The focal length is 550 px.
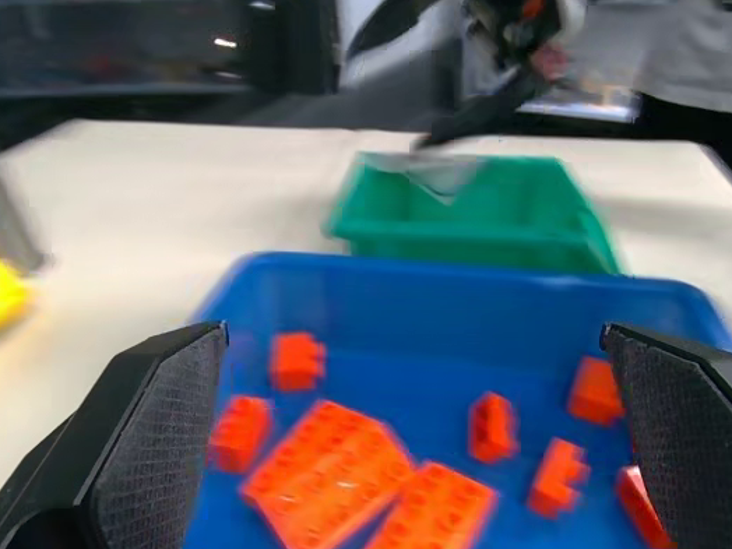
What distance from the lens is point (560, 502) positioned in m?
0.212

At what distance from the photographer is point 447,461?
0.243m

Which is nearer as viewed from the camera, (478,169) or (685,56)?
(478,169)

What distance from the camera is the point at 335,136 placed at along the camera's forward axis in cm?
71.3

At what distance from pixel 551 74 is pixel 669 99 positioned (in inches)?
30.07

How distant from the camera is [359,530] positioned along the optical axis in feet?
0.696

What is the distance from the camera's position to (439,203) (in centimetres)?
40.8

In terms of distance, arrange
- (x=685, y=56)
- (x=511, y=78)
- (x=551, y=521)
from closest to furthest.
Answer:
(x=551, y=521) < (x=511, y=78) < (x=685, y=56)

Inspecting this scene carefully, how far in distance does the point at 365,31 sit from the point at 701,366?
0.295m

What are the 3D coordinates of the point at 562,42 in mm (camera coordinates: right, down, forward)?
(96, -113, 270)

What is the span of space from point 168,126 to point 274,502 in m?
0.648

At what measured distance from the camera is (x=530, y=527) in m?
0.213

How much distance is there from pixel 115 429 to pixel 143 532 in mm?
14

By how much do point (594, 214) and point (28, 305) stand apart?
39.6 centimetres

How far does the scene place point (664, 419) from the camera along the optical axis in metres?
0.080

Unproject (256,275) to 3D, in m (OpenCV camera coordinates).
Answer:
(-0.059, 0.001, 0.293)

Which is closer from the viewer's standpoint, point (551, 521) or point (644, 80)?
point (551, 521)

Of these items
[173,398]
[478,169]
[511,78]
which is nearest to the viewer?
[173,398]

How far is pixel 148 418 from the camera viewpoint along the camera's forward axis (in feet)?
0.217

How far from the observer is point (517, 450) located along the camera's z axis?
24.6cm

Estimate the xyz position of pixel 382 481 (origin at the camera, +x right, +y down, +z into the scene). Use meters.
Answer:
(0.006, 0.085, 0.221)

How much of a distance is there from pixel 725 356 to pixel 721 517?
0.022 metres
